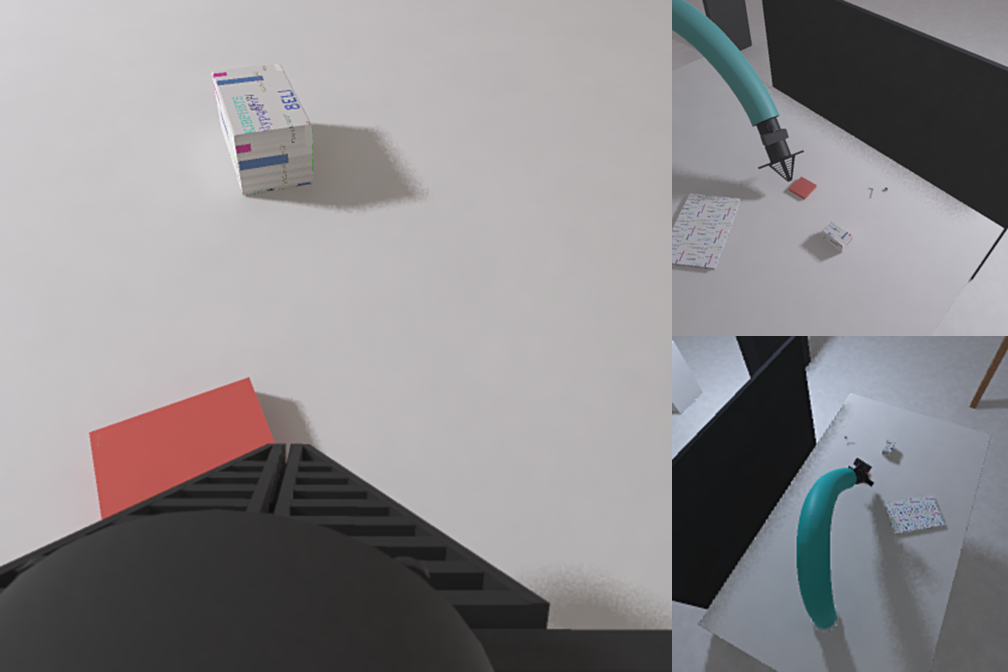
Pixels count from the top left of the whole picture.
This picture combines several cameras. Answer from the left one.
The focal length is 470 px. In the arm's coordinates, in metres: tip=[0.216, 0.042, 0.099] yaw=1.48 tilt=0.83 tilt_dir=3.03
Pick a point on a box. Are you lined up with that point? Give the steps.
Box: at (264, 129)
Spot straight below the gripper: (294, 503)
Gap right in the picture ~ -0.021 m
Gap up in the picture ~ 0.157 m
Picture right, in the arm's axes = (cos(yaw), sin(yaw)) = (cos(1.48), sin(1.48)) = (0.091, 0.996)
Picture up, in the arm's axes = (-sin(yaw), cos(yaw)) = (-0.996, 0.091)
Move = gap right * picture right + gap up * picture up = -0.021 * (0.091, 0.996) + 0.157 * (-0.996, 0.091) = (-0.158, -0.007) m
New position = tip + move = (0.216, 0.042) + (-0.158, -0.007) = (0.058, 0.035) m
Distance to move = sqrt((-0.158)**2 + (-0.007)**2) = 0.158 m
Lined up (within 0.02 m)? 0.158 >= 0.02, so no
